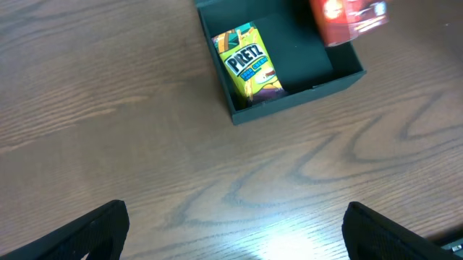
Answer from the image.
1. What side-to-side motion aligns the claw with the red Hello Panda box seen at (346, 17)? A rough figure will do.
The side offset from the fingertips to the red Hello Panda box works out to 5 inches right.
2. Please report the distance between the fingertips and the yellow snack pack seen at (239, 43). A rough figure will do.
The separation between the fingertips and the yellow snack pack measures 14 inches.
3. How far ahead of the fingertips, along the approach axis, is the red Hello Panda box? A rough figure will do.
The approach-axis offset between the TCP and the red Hello Panda box is 9 inches.
